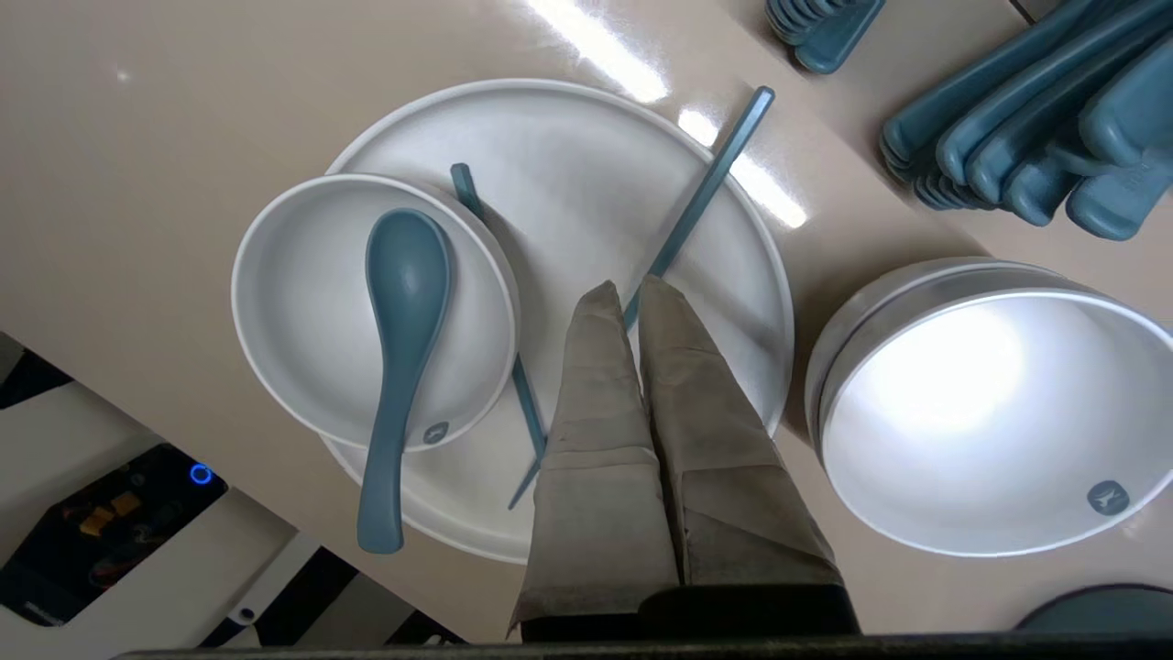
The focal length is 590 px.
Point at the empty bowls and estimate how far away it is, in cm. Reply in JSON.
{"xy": [961, 413], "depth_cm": 24.5}
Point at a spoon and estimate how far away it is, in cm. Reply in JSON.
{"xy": [403, 303], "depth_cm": 26.3}
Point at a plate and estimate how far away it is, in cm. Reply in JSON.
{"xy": [586, 156], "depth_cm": 26.1}
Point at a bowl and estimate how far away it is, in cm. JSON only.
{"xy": [293, 303], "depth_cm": 26.0}
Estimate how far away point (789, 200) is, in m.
0.27
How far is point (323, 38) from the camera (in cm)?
26.2
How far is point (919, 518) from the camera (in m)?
0.24
